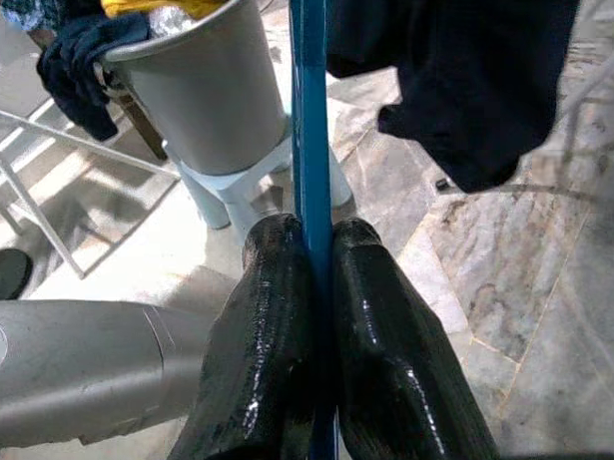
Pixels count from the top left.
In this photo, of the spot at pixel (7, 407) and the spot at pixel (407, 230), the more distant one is the spot at pixel (407, 230).
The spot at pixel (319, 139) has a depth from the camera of 0.089 meters.
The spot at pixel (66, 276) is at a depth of 1.229 meters.
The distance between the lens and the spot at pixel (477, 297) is 0.874 meters.
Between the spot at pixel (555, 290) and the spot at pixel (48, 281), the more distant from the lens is the spot at pixel (48, 281).
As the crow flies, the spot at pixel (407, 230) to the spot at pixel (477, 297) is 0.234 meters.
